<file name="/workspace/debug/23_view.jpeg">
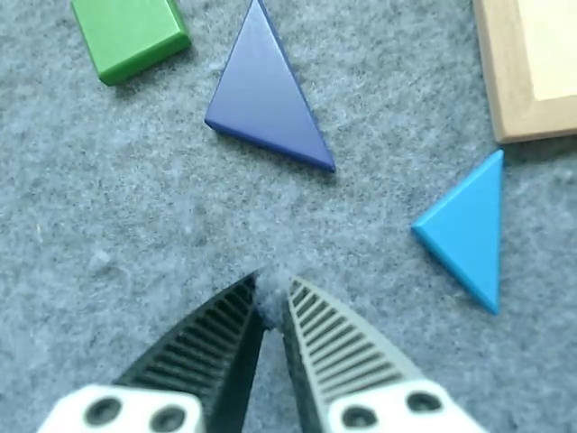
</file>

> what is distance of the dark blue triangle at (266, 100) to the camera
13.1 centimetres.
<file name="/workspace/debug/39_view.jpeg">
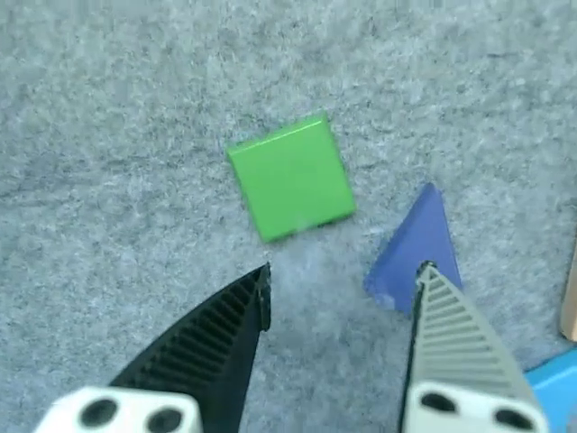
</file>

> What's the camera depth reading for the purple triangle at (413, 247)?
14.3 centimetres.
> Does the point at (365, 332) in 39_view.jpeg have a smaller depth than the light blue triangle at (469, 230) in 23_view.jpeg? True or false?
False.
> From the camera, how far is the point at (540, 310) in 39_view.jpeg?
15.8 centimetres.
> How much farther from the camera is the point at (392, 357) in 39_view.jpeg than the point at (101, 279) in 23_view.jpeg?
2.5 centimetres.
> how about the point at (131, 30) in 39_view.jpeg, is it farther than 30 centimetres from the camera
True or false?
False.
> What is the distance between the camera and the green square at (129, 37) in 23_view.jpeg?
14.2 centimetres.
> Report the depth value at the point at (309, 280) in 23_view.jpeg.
13.2 centimetres.
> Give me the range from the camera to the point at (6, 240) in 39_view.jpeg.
16.2 centimetres.
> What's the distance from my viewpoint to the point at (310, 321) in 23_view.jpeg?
10.3 centimetres.
